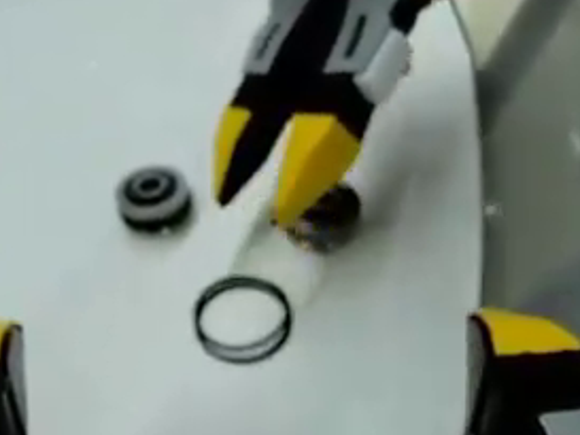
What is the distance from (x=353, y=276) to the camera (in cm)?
22.5

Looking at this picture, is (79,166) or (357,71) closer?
(357,71)

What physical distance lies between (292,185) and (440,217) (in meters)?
0.108

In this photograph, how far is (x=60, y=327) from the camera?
19.7 centimetres

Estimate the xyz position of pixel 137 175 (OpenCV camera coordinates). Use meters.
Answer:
(-0.087, -0.022, 0.247)

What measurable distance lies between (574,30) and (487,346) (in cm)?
29.0

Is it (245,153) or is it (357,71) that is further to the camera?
(245,153)

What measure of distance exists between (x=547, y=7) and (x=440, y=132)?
0.148m

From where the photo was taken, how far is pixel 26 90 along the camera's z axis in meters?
0.355

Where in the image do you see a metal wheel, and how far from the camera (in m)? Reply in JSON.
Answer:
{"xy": [328, 215], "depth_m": 0.228}

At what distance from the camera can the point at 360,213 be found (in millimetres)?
231

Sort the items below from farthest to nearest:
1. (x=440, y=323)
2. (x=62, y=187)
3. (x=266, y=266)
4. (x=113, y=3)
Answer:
(x=113, y=3) > (x=62, y=187) > (x=266, y=266) > (x=440, y=323)

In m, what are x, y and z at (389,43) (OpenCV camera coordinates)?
(0.045, -0.073, 0.181)

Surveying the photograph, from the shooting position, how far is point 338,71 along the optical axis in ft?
0.617

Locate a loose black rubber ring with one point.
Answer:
(243, 319)

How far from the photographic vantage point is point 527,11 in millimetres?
315

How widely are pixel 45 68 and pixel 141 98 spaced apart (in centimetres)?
13.9

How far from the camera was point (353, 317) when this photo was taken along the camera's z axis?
0.684ft

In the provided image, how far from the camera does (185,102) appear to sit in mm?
334
